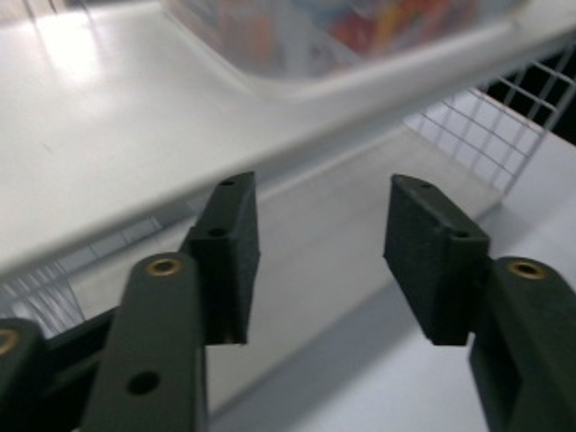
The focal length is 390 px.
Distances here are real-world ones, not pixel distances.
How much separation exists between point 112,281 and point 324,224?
18.5cm

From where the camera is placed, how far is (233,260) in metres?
0.083

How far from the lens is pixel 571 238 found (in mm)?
384

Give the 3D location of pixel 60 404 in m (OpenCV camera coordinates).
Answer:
(-0.037, 0.031, 0.064)

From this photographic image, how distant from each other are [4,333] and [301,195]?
329 mm

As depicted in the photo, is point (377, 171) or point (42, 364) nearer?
point (42, 364)

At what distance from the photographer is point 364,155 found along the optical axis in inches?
16.91

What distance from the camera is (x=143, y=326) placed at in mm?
61

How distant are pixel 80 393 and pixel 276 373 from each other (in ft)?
0.771

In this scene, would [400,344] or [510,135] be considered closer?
[400,344]

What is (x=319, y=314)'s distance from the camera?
30.0 centimetres

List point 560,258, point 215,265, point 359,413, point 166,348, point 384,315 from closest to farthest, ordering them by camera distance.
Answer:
point 166,348, point 215,265, point 359,413, point 384,315, point 560,258

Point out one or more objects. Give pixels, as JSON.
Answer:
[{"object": "container", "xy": [339, 31]}]

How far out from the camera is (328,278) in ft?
1.057

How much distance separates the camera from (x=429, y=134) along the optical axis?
482 mm

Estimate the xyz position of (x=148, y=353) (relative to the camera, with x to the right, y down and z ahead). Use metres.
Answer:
(-0.020, 0.019, 0.056)

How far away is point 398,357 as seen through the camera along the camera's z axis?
0.970 ft

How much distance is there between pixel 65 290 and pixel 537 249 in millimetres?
419
